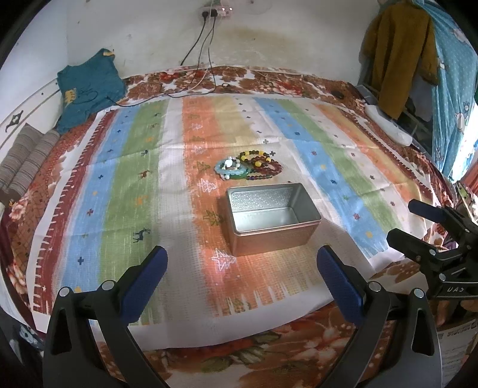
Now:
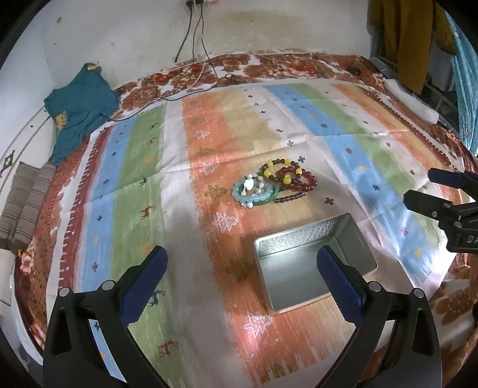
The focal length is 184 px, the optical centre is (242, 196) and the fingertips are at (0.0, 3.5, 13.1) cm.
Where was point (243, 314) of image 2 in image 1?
[212, 249]
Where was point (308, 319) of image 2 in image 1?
[265, 263]
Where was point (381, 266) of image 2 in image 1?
[331, 235]
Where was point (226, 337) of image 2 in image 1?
[196, 265]
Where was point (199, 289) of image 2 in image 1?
[179, 227]
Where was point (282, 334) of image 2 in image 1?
[243, 272]
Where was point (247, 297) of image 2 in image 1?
[216, 238]
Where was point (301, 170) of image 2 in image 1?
[270, 159]
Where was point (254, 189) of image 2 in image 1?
[232, 167]
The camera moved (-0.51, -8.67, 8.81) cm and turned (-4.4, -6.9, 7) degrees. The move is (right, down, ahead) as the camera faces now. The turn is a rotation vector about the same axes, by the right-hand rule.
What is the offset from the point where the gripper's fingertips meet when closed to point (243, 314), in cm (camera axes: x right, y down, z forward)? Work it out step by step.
Same point in image 1: (212, 249)
Lens distortion: too large to triangulate
Estimated depth ≈ 20.4 cm
Right of the camera ≈ 0.1 cm
Down from the camera ≈ 15.3 cm
Offset = (right, down, depth) − fingertips = (0.1, 15.3, 20.4) − (0.0, 3.5, 13.1) = (0.1, 11.8, 7.3) cm
If I closed now, would that point be between the fingertips? no
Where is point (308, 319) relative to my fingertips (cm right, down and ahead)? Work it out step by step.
Same point in image 1: (265, 263)
Lens distortion: too large to triangulate
Estimated depth ≈ 19.5 cm
Right of the camera ≈ 8.9 cm
Down from the camera ≈ 16.6 cm
Offset = (right, down, depth) − fingertips = (8.9, 16.6, 19.5) − (0.0, 3.5, 13.1) = (8.9, 13.1, 6.4) cm
If I closed now, would that point be between the fingertips? no
